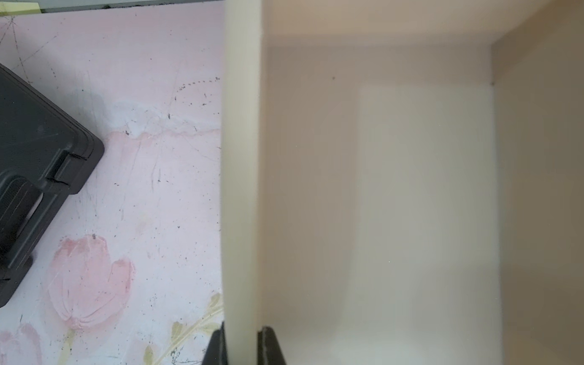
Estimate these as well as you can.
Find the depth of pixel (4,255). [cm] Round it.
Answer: Estimated at 26 cm.
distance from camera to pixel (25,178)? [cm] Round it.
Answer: About 25 cm from the camera.
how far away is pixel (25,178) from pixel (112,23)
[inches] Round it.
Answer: ~8 in
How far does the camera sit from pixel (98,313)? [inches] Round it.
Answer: It's 12 in away.
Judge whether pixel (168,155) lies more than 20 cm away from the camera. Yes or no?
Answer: yes
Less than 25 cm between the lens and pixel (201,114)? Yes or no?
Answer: no
